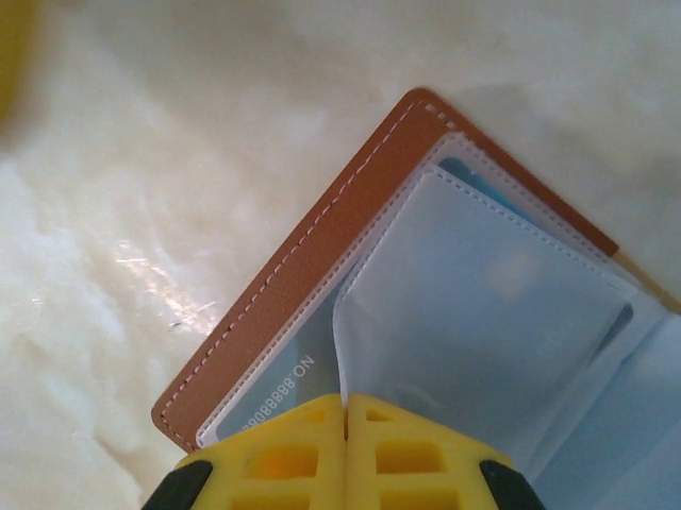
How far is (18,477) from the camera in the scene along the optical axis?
112 mm

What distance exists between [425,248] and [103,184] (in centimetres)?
8.2

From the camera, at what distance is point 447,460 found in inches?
2.53

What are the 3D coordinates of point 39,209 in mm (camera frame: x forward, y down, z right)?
(108, -13, -79)

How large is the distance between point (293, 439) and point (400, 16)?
0.312ft

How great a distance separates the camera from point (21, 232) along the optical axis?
10.9cm

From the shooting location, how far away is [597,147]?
9.6cm

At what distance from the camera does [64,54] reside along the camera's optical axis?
0.347 ft

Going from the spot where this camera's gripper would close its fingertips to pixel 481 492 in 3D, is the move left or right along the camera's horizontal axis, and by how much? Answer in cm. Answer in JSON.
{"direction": "right", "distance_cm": 1.8}

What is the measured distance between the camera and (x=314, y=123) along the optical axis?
0.101 m

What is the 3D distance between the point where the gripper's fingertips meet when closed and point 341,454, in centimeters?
2.8

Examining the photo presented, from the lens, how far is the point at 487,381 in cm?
9.5

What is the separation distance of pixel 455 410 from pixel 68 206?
109mm

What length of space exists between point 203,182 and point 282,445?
2.59 inches

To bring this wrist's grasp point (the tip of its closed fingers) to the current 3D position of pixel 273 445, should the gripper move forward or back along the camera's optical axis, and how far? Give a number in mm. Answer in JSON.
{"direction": "back", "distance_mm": 23}

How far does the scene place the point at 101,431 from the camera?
0.110m

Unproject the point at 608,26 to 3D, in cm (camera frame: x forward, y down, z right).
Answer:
(9.4, -5.3, 6.1)

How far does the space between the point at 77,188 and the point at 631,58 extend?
138 millimetres

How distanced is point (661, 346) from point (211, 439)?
0.354 ft

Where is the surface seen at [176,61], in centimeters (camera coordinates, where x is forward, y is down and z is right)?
(10.3, -5.0, -4.1)

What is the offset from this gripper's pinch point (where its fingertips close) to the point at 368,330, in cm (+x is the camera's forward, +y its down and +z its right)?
(0.3, -1.9, 0.6)

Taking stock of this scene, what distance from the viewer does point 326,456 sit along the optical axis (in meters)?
0.065
